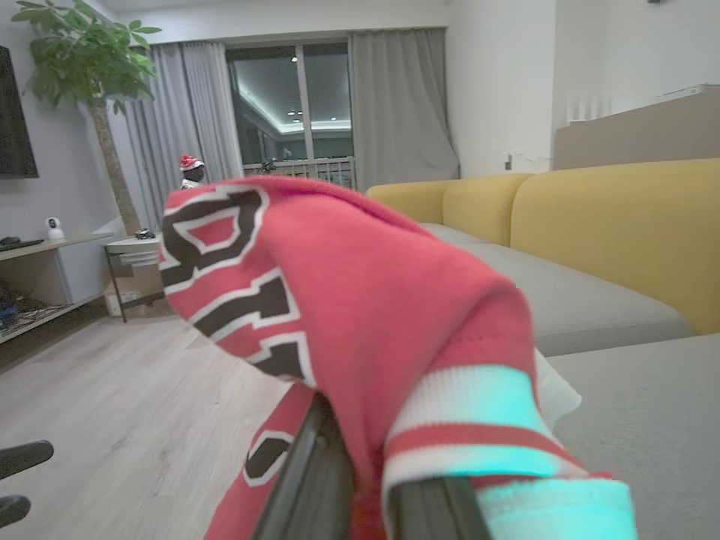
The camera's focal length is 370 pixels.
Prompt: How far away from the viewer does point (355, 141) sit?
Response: The camera is 385.0 centimeters from point (355, 141).

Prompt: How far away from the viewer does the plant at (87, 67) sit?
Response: The camera is 245.5 centimeters from the plant at (87, 67).

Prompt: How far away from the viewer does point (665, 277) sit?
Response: The camera is 92.5 centimeters from point (665, 277).

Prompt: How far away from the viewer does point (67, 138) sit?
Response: The camera is 265.3 centimeters from point (67, 138).

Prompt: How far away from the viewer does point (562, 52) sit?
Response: The camera is 195.0 centimeters from point (562, 52).

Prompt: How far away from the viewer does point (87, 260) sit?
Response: The camera is 223.3 centimeters from point (87, 260).

